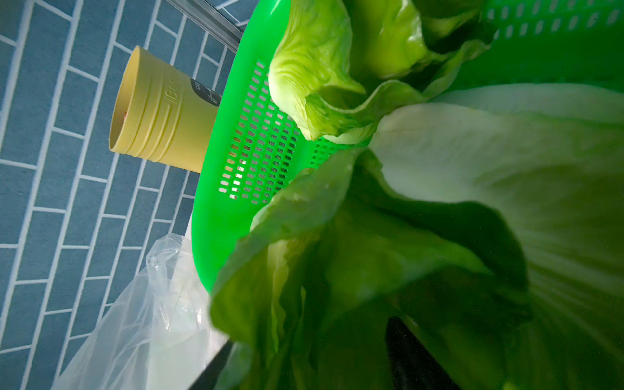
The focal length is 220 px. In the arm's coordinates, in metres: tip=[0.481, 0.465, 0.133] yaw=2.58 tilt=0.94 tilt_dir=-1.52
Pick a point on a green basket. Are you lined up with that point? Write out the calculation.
Green basket: pixel (557, 42)
Spot straight below the gripper: (336, 320)
Offset right in the picture ≈ 0.116 m
Offset up in the picture ≈ 0.152 m
Picture right, in the arm's axes = (cos(yaw), sin(yaw)) = (cos(2.58), sin(2.58)) = (-0.846, 0.533)
Picture up, in the arm's axes = (-sin(yaw), cos(yaw)) = (-0.533, -0.846)
Move = offset right · picture right + offset up · picture up = 0.116 · (-0.846, 0.533) + 0.152 · (-0.533, -0.846) = (-0.179, -0.067) m
Goal = tip + move = (0.481, 0.465) + (-0.179, -0.067) = (0.302, 0.398) m
Length of the move = √((-0.179)² + (-0.067)²) = 0.191 m
Lined up (within 0.02 m)? 0.191 ≥ 0.02, so no
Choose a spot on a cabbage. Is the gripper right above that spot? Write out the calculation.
Cabbage: pixel (365, 58)
Spot straight below the gripper: (336, 320)
Offset right in the picture ≈ 0.031 m
Offset up in the picture ≈ 0.113 m
Picture right, in the arm's axes = (cos(yaw), sin(yaw)) = (cos(2.58), sin(2.58)) = (-0.846, 0.533)
Picture up, in the arm's axes = (-sin(yaw), cos(yaw)) = (-0.533, -0.846)
Move = offset right · picture right + offset up · picture up = 0.031 · (-0.846, 0.533) + 0.113 · (-0.533, -0.846) = (-0.086, -0.079) m
Goal = tip + move = (0.481, 0.465) + (-0.086, -0.079) = (0.395, 0.386) m
Length of the move = √((-0.086)² + (-0.079)²) = 0.117 m
Lined up (within 0.02 m)? 0.117 ≥ 0.02, so no
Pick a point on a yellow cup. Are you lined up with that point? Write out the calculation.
Yellow cup: pixel (165, 107)
Spot straight below the gripper: (336, 320)
Offset right in the picture ≈ -0.186 m
Offset up in the picture ≈ 0.175 m
Picture right, in the arm's axes = (cos(yaw), sin(yaw)) = (cos(2.58), sin(2.58)) = (-0.846, 0.533)
Picture up, in the arm's axes = (-sin(yaw), cos(yaw)) = (-0.533, -0.846)
Move = offset right · picture right + offset up · picture up = -0.186 · (-0.846, 0.533) + 0.175 · (-0.533, -0.846) = (0.064, -0.247) m
Goal = tip + move = (0.481, 0.465) + (0.064, -0.247) = (0.545, 0.218) m
Length of the move = √(0.064² + (-0.247)²) = 0.255 m
Lined up (within 0.02 m)? 0.255 ≥ 0.02, so no
